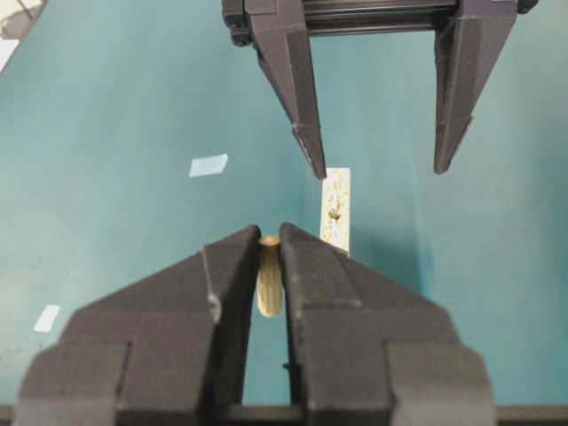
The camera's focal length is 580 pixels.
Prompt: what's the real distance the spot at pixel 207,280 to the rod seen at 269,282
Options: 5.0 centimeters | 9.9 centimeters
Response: 5.0 centimeters

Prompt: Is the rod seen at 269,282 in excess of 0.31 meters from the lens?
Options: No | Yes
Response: No

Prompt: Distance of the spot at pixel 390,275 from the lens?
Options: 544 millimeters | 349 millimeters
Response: 349 millimeters

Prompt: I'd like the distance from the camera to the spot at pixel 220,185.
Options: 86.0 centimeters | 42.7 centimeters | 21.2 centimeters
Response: 42.7 centimeters

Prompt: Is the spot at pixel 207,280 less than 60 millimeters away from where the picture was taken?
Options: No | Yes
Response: No

